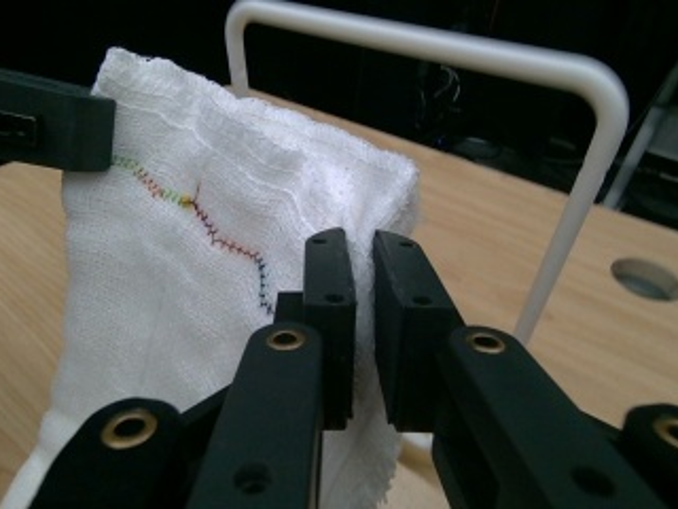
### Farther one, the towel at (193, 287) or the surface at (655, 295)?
The surface at (655, 295) is more distant.

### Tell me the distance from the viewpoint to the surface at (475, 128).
Depth: 200.1cm.

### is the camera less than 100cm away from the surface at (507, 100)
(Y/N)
N

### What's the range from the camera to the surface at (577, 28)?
Estimated at 131.4cm.

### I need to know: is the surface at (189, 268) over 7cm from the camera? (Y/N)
Y

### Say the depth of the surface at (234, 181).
14.4cm.

